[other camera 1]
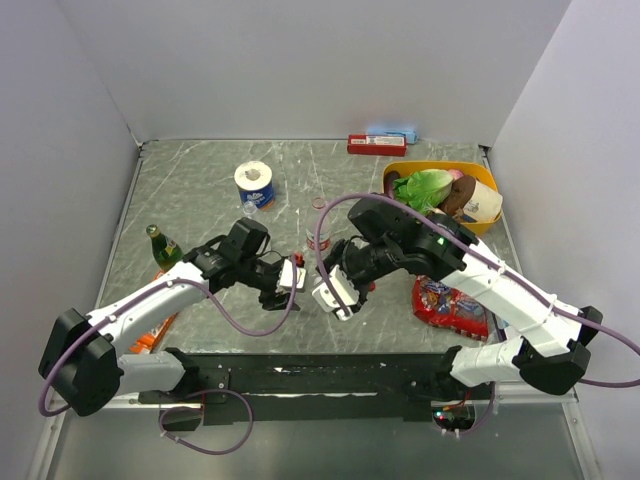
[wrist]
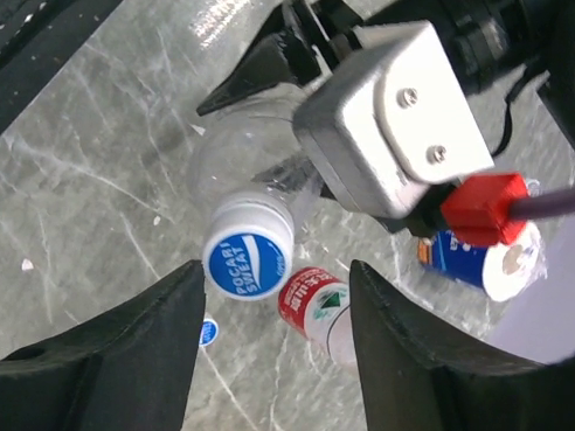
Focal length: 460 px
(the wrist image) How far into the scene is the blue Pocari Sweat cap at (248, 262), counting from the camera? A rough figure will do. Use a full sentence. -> Measured from the camera, the blue Pocari Sweat cap at (248, 262) is 149 millimetres away.
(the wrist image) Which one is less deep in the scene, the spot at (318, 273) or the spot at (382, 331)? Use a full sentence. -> Weighing the spot at (318, 273) against the spot at (382, 331) for camera distance, the nearer is the spot at (382, 331).
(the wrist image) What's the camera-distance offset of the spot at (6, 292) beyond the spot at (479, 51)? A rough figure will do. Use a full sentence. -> Relative to the spot at (479, 51), the spot at (6, 292) is further back by 175 millimetres.
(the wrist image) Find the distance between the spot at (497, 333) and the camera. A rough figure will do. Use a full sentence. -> Measured from the camera, the spot at (497, 333) is 752 millimetres away.
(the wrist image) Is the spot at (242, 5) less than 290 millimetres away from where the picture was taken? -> no
